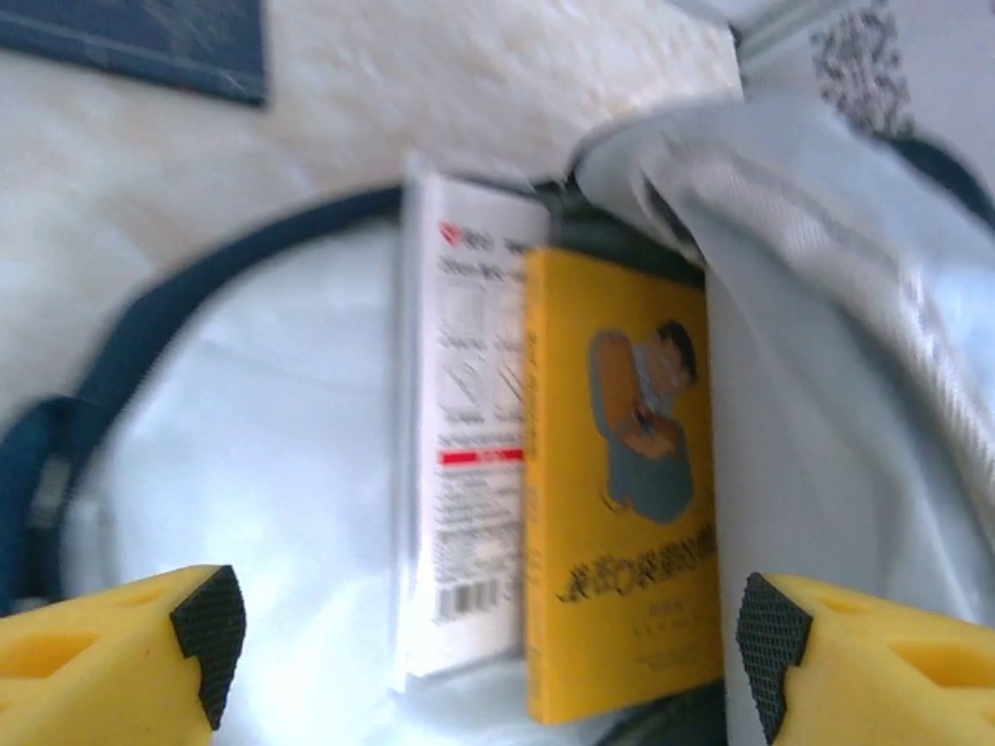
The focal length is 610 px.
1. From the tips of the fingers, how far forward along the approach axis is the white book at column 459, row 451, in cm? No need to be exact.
16 centimeters
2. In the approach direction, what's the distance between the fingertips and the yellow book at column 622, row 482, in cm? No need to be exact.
18 centimeters
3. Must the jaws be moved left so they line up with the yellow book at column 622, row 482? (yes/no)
no
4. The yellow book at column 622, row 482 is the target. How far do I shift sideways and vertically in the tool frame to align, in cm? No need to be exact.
right: 6 centimeters / down: 10 centimeters
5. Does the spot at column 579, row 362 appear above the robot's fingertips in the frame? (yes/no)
yes
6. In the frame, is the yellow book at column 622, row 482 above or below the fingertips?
above
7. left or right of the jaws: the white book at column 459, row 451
left
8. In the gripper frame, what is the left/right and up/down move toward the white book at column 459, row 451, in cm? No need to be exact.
left: 1 centimeter / down: 8 centimeters
